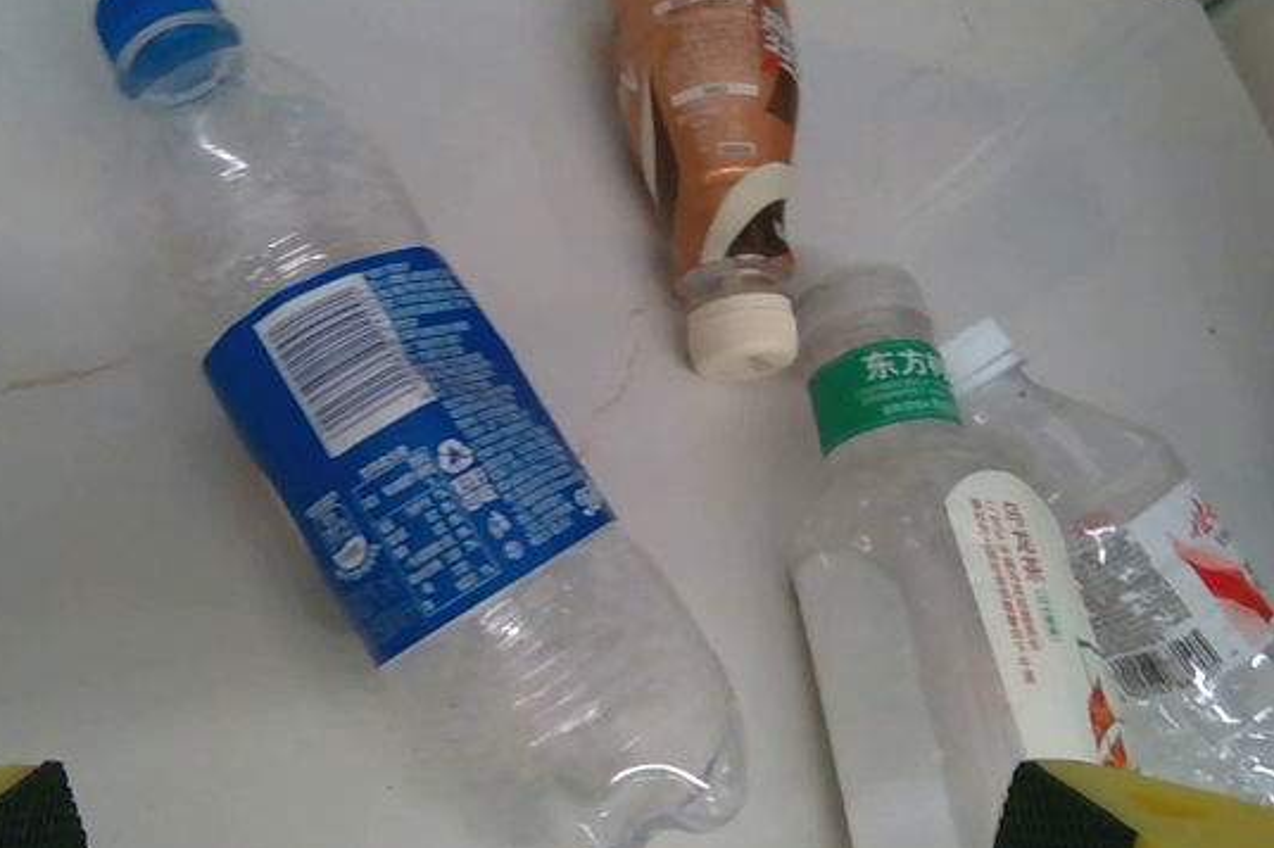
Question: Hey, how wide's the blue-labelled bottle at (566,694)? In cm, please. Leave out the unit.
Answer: 6.2

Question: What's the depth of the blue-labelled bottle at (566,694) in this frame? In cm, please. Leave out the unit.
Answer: 18.6

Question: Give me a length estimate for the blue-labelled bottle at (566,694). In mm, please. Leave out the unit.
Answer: 223

